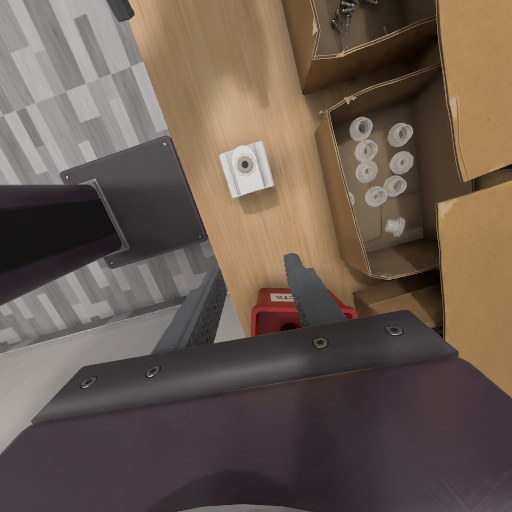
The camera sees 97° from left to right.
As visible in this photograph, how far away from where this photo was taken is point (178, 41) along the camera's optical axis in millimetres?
293

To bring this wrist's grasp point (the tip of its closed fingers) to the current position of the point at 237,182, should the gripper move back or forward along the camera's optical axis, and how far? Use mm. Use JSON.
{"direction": "forward", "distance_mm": 102}

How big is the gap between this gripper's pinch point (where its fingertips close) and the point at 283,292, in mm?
203

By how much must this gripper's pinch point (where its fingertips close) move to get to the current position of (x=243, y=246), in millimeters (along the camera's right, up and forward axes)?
(-19, 31, 191)

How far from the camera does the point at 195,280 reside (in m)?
1.200

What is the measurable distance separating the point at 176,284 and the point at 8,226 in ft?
2.451

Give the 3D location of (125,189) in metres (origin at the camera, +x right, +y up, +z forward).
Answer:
(-0.478, 0.243, 0.828)

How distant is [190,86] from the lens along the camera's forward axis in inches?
12.11

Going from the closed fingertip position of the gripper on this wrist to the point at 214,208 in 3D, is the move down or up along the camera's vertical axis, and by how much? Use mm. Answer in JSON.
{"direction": "up", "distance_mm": 90}

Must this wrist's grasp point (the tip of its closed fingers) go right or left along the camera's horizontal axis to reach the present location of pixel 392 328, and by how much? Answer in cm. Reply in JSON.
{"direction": "right", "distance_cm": 4.0}

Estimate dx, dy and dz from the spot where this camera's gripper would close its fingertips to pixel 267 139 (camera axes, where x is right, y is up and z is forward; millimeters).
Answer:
(18, 184, 142)

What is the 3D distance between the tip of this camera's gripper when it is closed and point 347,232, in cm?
18.4

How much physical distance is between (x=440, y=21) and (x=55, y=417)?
30.8 centimetres

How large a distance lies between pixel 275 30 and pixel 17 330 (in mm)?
1866

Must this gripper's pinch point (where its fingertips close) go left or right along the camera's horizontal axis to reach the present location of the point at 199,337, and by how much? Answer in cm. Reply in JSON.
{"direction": "left", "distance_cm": 2.6}

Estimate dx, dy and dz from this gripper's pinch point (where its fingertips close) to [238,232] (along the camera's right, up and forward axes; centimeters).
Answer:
(-2.7, 5.3, 18.4)

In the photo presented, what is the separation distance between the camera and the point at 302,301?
0.109 m

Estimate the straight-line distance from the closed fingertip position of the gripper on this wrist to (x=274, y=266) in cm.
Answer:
20.4

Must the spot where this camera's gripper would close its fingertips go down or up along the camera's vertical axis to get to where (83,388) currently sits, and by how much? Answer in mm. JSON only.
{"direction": "down", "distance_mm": 24}

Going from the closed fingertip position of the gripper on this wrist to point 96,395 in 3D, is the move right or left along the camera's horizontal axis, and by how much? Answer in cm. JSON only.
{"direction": "left", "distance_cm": 4.4}
